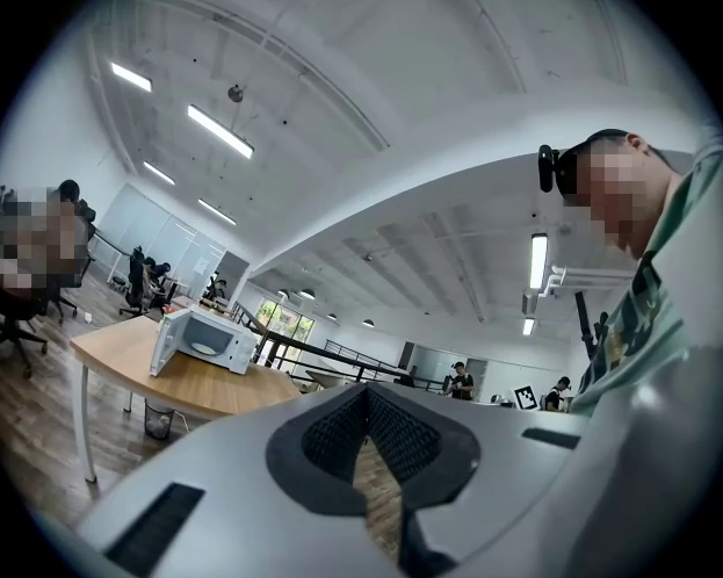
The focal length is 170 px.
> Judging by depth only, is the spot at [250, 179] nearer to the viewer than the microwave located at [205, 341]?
No.
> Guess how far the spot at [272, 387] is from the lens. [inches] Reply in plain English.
From the viewpoint of this photo, the spot at [272, 387] is 37.7 inches away.
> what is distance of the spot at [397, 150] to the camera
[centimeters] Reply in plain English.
Seen from the camera, the spot at [397, 150] lies at a depth of 158.7 centimeters.
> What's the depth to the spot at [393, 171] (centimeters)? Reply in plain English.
The distance between the lens and the spot at [393, 171] is 133.5 centimeters.
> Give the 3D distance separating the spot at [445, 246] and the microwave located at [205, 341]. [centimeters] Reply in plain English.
As the crow flies, the spot at [445, 246] to the microwave located at [205, 341] is 341.2 centimeters.
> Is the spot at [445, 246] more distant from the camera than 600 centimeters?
No.
